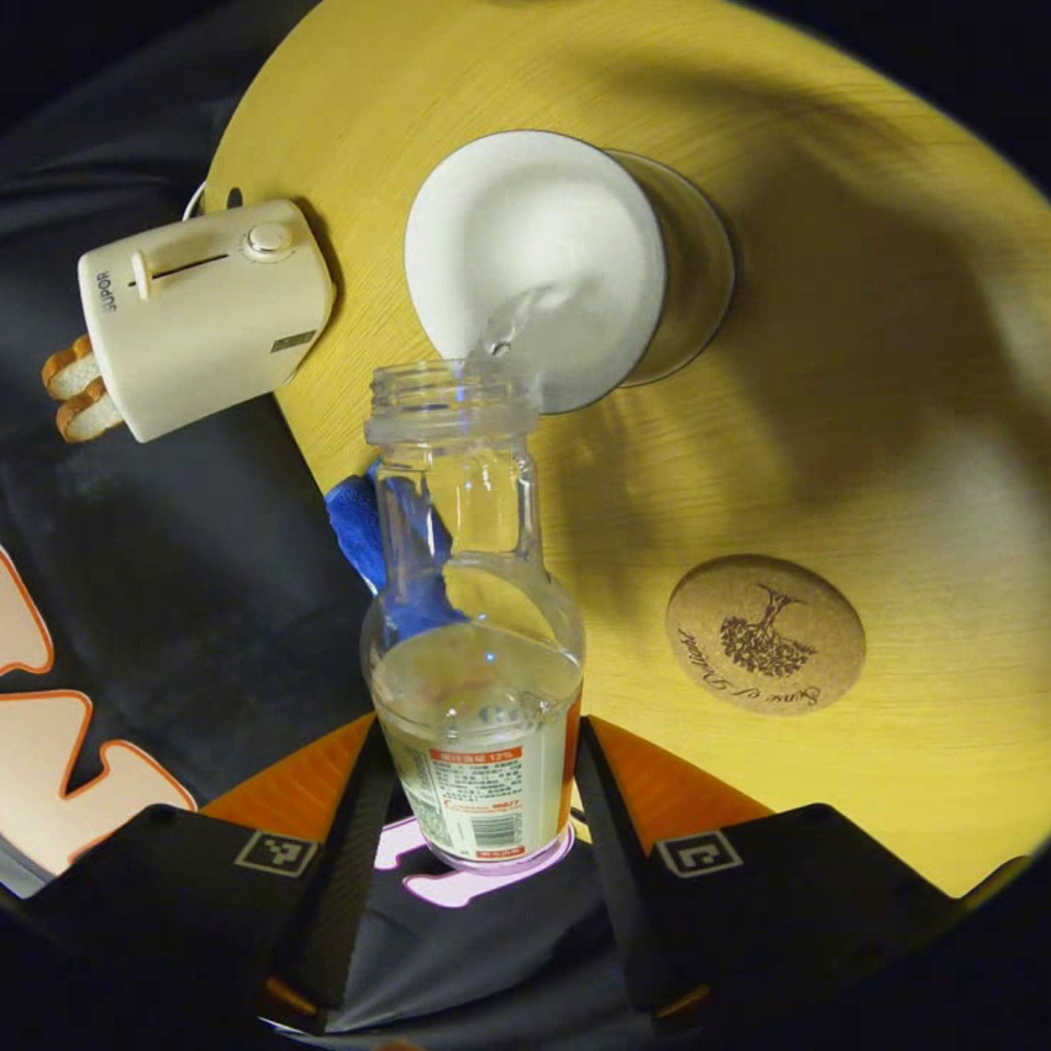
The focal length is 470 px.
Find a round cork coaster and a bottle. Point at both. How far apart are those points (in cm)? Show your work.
Round cork coaster: at (762, 622), depth ≈ 15.2 cm
Bottle: at (470, 644), depth ≈ 10.0 cm
Difference in the image plane ≈ 10.8 cm
Depth difference = 15.2 − 10.0 = 5.2 cm
Total distance = √(difference in the image plane² + depth difference²) = √(10.8² + 5.2²) = 12.0 cm
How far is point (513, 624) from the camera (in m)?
0.102
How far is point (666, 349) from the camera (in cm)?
13.0
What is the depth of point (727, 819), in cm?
7.1
